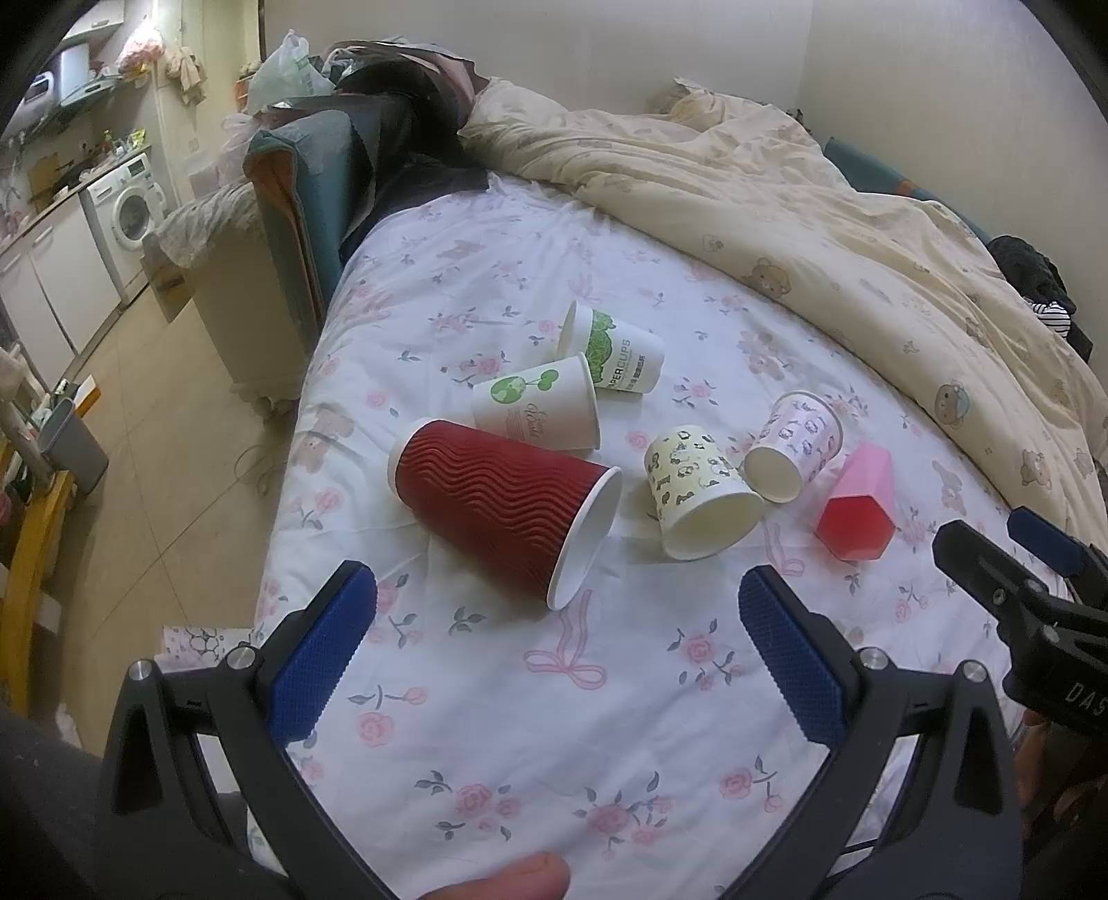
If the pink kitten-print cup at (798,442) tows the red ribbed cup at (521,507) behind it, which way is the pair heading in the image, left or right?

right

Seen from the camera, which direction should I sweep my arm to get from the pink kitten-print cup at (798,442) over to the red ribbed cup at (521,507): left or right?

left

